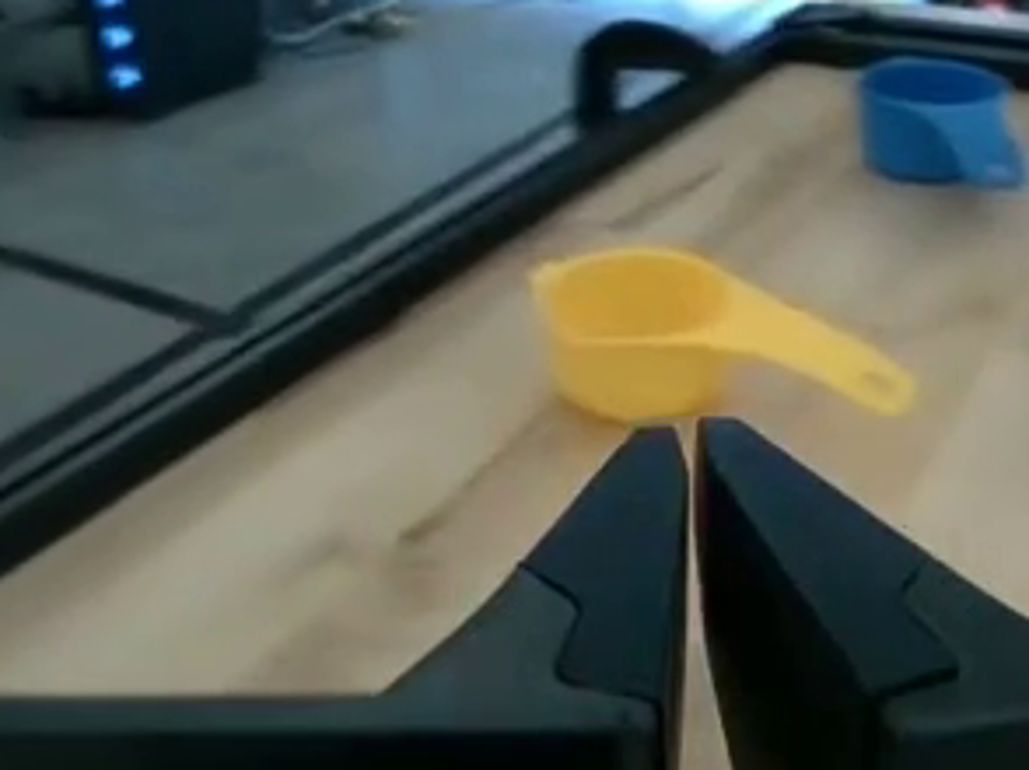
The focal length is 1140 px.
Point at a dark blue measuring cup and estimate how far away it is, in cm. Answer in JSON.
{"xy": [936, 103], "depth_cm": 57.1}
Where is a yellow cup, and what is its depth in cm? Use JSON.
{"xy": [631, 302], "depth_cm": 45.5}
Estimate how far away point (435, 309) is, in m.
0.516
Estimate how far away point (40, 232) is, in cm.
282.2
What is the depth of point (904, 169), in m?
0.602
